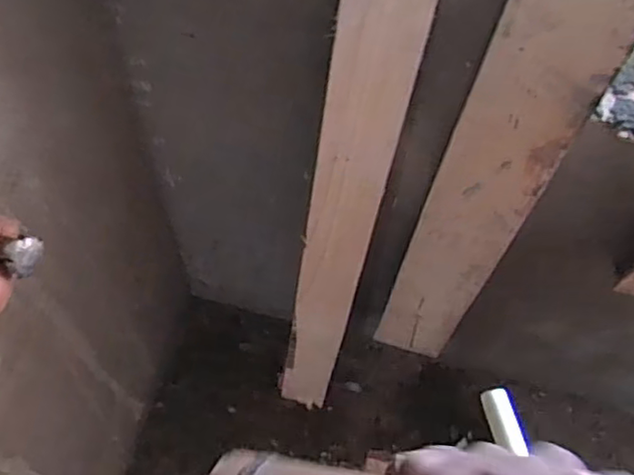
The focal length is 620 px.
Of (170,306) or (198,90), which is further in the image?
(170,306)

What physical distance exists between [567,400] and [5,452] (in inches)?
46.15

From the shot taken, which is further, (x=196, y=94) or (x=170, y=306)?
(x=170, y=306)

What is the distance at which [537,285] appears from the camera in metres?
1.391

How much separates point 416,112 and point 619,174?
0.577m

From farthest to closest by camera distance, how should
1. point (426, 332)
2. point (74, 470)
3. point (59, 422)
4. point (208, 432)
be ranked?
point (208, 432), point (426, 332), point (74, 470), point (59, 422)

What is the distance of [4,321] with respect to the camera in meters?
0.695

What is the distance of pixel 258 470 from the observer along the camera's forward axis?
0.277 meters

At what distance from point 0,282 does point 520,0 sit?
0.539 metres

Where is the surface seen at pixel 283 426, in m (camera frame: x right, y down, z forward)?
(-0.083, 0.459, 1.533)

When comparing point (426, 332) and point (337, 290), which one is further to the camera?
point (426, 332)

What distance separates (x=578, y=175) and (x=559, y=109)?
0.616 metres

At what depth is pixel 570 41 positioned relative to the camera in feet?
2.123

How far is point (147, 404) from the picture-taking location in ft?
4.641

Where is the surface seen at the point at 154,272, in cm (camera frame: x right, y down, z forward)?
(-31.6, 6.7, 120.2)

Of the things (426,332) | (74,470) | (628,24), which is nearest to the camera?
(628,24)

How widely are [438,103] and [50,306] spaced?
0.564m

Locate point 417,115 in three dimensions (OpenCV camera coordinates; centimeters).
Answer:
(12.9, -15.6, 79.6)

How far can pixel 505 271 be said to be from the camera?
1440 millimetres

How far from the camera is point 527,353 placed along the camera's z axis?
1.453 metres

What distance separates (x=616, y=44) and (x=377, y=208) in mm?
379

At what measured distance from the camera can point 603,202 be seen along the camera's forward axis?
1.207 m

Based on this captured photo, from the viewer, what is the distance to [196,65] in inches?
43.63
